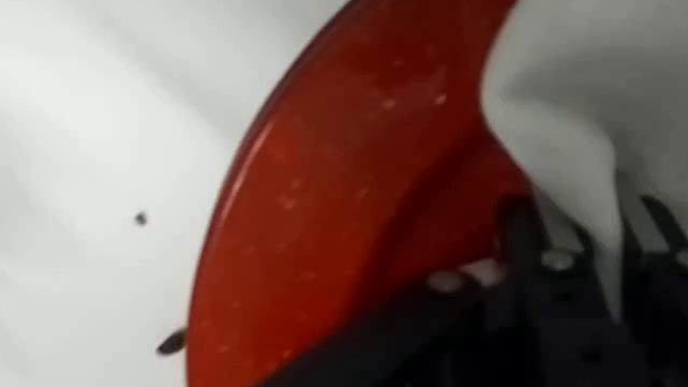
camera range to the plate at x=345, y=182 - 172 millimeters
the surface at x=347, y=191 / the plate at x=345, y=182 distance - 2 millimeters
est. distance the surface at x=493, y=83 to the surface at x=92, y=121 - 110 millimeters
